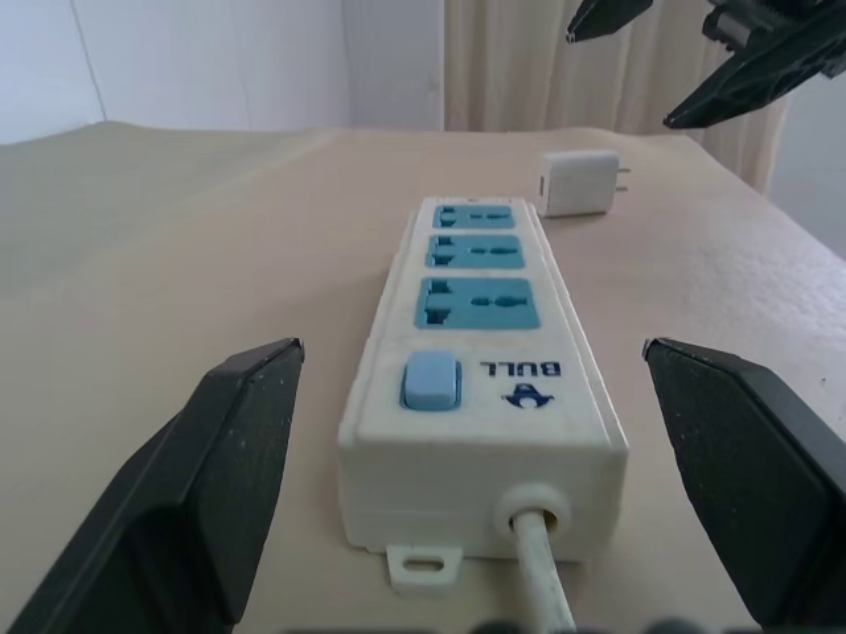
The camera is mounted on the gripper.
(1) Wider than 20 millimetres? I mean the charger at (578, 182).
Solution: Yep.
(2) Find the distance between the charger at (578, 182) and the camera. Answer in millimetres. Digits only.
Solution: 317
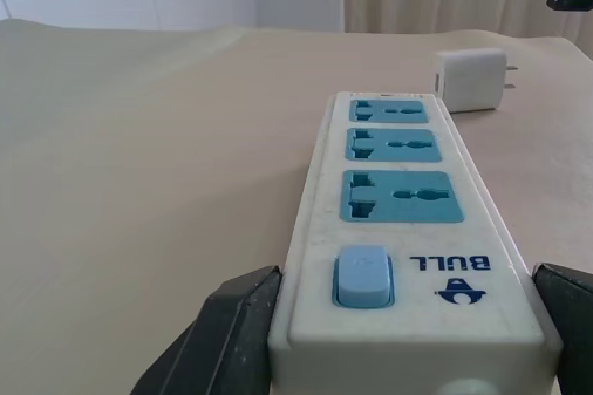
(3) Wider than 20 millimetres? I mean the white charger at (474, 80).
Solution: Yep.
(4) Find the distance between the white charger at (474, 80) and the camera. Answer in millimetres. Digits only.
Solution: 303
